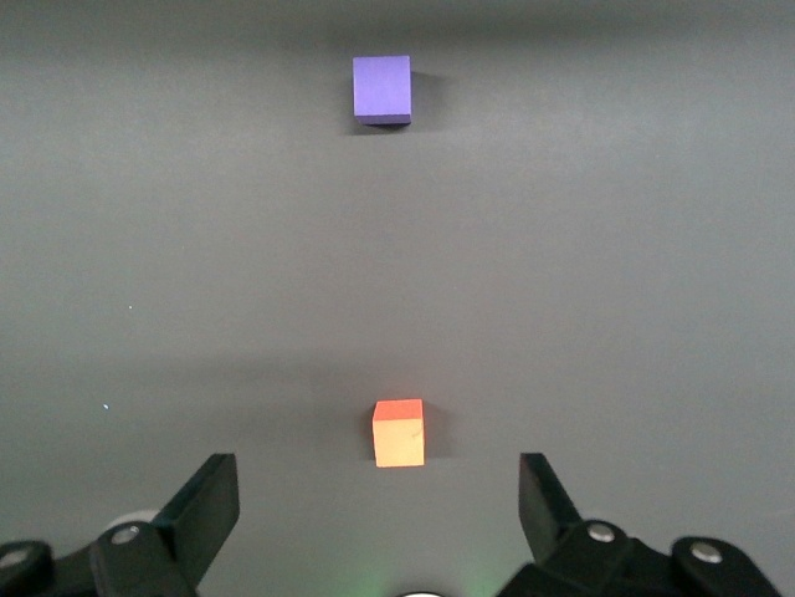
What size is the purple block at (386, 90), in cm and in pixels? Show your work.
True size ≈ 6.0 cm
Endpoints: (354, 90), (410, 90)
Apparent size = 410 - 354 = 56 px
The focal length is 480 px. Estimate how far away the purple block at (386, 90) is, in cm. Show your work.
Distance from the camera = focal length × true size / apparent size = 480 × 6.0 / 56 = 51.4 cm
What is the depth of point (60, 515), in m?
0.701
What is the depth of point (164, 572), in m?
0.088
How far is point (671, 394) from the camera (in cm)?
62.3
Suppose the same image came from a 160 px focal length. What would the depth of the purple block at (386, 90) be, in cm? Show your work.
Distance from the camera = focal length × true size / apparent size = 160 × 6.0 / 56 = 17.1 cm
